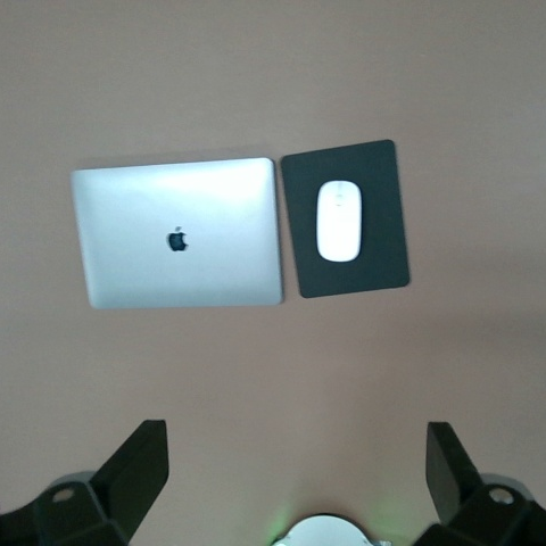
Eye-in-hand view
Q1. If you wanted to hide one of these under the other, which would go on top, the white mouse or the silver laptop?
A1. The silver laptop

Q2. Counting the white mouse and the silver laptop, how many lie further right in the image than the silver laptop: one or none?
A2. One

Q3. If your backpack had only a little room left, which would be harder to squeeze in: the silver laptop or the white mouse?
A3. The silver laptop

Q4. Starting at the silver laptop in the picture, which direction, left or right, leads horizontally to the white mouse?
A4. Right

